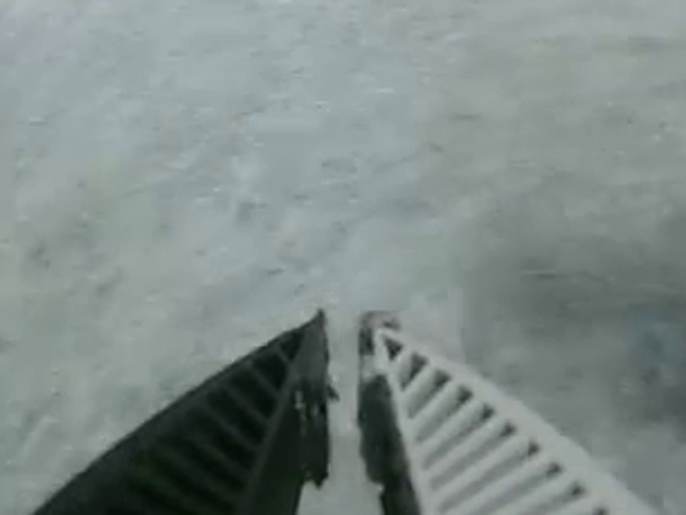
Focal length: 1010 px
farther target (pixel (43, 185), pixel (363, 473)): pixel (43, 185)
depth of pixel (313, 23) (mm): 348
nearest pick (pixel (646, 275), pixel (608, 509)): pixel (608, 509)
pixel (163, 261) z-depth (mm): 292
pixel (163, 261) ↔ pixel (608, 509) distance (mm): 214
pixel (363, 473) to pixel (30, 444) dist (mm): 92
